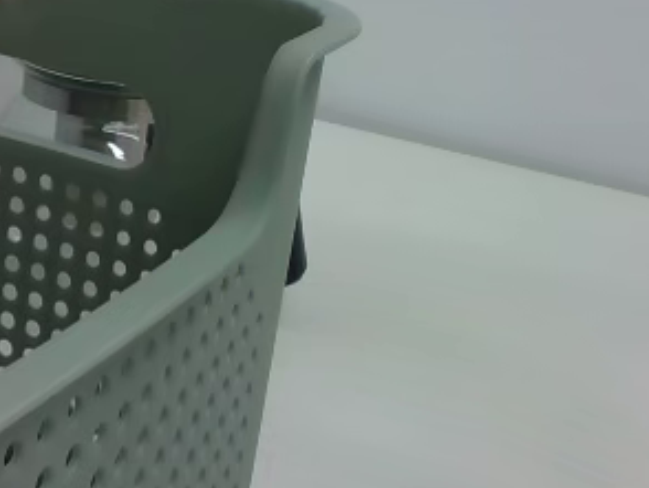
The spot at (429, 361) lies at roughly 23.9in from the camera.
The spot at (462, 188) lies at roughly 33.3in from the camera.
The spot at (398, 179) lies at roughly 33.2in from the camera.
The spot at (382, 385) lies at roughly 22.8in from the camera.
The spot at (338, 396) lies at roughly 22.2in from the camera.
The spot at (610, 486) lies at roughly 20.8in from the camera.
